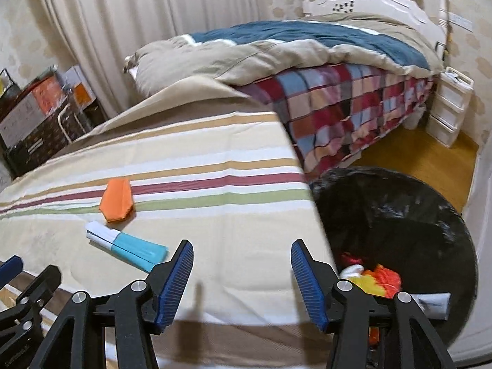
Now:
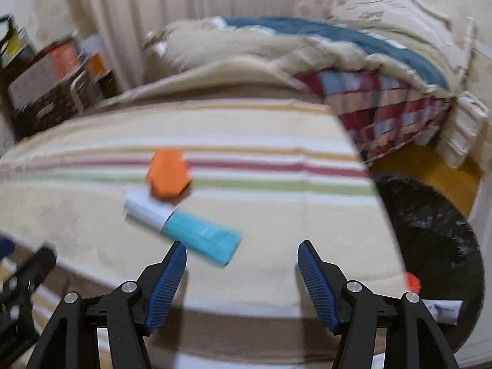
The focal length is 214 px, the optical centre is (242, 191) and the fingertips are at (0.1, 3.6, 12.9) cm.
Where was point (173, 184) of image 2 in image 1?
[119, 209]
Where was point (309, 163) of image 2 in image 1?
[238, 174]
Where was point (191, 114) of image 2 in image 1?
[143, 141]
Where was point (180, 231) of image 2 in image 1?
[123, 249]
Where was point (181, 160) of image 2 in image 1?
[127, 187]
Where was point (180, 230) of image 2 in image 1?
[124, 249]
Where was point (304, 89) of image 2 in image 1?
[252, 97]
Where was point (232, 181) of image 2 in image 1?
[166, 201]
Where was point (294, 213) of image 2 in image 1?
[215, 226]
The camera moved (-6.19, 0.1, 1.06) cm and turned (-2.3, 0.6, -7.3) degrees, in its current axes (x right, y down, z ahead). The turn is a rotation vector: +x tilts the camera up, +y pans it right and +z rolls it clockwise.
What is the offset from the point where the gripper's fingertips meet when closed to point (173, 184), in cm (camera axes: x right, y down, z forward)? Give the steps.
In image 1: (119, 209)
Lens distortion: too large to triangulate
Depth by eye ≈ 15.4 cm
Right of the camera = (x - centre x) * depth / focal length = (173 - 242) * 15.4 / 214 = -5.0 cm
Down from the camera = (y - centre y) * depth / focal length = (184 - 191) * 15.4 / 214 = -0.5 cm
Offset = (right, down, depth) - fingertips = (-5.0, -0.5, 15.4) - (0.1, 3.6, 12.9) = (-5.1, -4.1, 2.5) cm
Would closing now pinch that exact spot? no
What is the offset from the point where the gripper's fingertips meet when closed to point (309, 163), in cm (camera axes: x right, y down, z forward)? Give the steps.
In image 1: (238, 174)
Lens distortion: small
With the camera's turn undone = (238, 174) rotated by (2.3, -0.6, 7.3) degrees = (238, 165)
Shift in x = 238 - 309 = -71 px
Pixels from centre = 238 - 242 = -4 px
Depth = (focal length * move right - pixels from centre * move ahead) / shift = (214 * (-6.19) - (-4) * 1.06) / (-71) = (-1324.66 - (-4.24)) / (-71) = -1320.42 / (-71) = 18.6 cm
Right of the camera ≈ 6.0 cm
Down from the camera ≈ -2.6 cm
Offset = (right, down, depth) - fingertips = (6.0, -2.6, 18.6) - (0.1, 3.6, 12.9) = (5.9, -6.2, 5.7) cm
Would closing now pinch that exact spot? no
